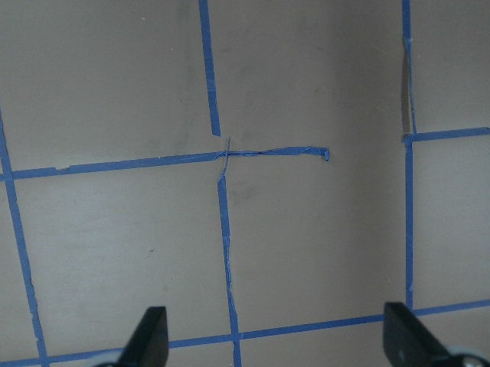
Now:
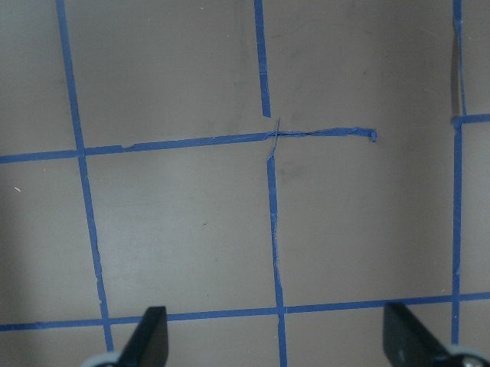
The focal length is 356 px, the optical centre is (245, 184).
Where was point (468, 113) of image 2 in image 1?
[418, 131]
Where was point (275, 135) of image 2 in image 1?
[225, 155]
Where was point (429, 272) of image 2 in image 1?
[384, 290]
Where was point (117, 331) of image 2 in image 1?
out of view
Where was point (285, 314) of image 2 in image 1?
[241, 340]
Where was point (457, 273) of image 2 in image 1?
[410, 289]
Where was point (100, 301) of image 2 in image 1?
[37, 339]
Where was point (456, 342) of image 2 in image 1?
hidden
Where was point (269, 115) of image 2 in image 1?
[218, 134]
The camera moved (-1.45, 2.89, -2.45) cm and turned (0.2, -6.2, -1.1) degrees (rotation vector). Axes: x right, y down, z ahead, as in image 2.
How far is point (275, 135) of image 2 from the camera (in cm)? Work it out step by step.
In image 1: (225, 155)
Lens distortion: small
Without the rotation = (225, 155) rotated by (-0.2, 6.2, 1.1) degrees = (264, 156)
Shift in y = 156 - 135 = 21 px
Pixels from centre = 156 - 184 = -28 px
Depth = (focal length * move down - pixels from centre * move ahead) / shift = (356 * 2.89 - (-28) * (-2.45)) / 21 = (1028.84 - 68.6) / 21 = 960.24 / 21 = 45.7 cm
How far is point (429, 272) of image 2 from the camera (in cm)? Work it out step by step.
In image 1: (384, 290)
Lens distortion: small
Without the rotation = (384, 290) rotated by (-0.2, 6.2, 1.1) degrees = (428, 300)
Shift in y = 300 - 272 = 28 px
Pixels from centre = 300 - 184 = 116 px
Depth = (focal length * move down - pixels from centre * move ahead) / shift = (356 * 2.89 - 116 * (-2.45)) / 28 = (1028.84 - (-284.2)) / 28 = 1313.04 / 28 = 46.9 cm
